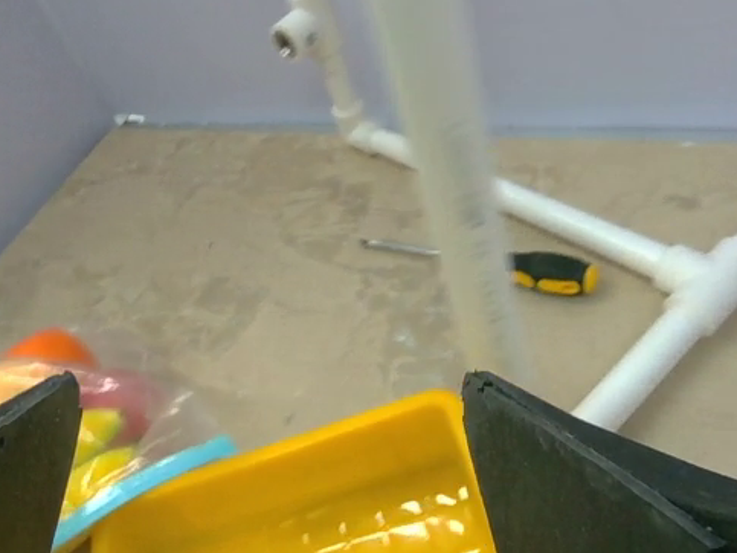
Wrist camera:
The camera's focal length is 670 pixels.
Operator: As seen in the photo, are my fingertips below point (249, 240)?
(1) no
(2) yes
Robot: (2) yes
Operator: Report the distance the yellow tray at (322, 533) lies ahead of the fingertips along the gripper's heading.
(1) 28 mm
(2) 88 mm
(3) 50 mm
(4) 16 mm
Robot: (2) 88 mm
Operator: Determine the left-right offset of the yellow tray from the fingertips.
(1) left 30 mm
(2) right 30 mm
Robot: (2) right 30 mm
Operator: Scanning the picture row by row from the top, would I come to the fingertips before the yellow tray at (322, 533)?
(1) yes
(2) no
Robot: (1) yes
